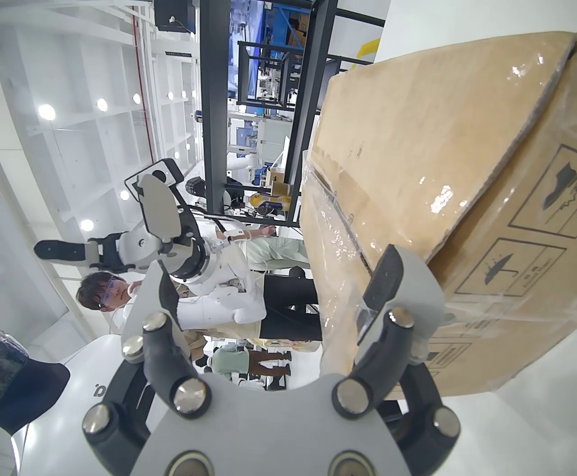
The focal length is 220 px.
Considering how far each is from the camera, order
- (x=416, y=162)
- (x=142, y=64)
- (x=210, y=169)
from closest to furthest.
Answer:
(x=416, y=162) < (x=210, y=169) < (x=142, y=64)

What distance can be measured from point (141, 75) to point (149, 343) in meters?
5.739

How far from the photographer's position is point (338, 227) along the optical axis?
20.1 centimetres

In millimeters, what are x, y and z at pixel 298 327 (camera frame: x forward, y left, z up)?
(960, -62, -404)

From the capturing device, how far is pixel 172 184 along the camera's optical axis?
28.0 cm

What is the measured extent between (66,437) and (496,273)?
1.782ft

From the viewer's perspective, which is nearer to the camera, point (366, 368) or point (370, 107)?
point (366, 368)

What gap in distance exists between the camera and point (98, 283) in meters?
0.942

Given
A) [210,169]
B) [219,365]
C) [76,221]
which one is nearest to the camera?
[210,169]

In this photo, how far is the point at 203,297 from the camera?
2.071ft

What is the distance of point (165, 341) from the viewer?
0.069 m

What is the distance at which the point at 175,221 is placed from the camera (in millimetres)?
207

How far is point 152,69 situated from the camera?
4.008 m

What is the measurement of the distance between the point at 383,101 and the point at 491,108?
0.088 meters

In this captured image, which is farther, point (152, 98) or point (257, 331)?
point (152, 98)

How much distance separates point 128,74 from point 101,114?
110.9cm

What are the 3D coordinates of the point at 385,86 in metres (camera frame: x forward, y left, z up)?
(0.153, -0.075, 0.110)

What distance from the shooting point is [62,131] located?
2.678 metres

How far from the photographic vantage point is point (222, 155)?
0.925 meters

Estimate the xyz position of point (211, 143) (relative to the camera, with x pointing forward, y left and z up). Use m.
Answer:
(0.742, 0.251, 0.318)

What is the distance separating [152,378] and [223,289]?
0.321 meters

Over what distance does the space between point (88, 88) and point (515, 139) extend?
469.7 centimetres

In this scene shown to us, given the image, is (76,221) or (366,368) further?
(76,221)
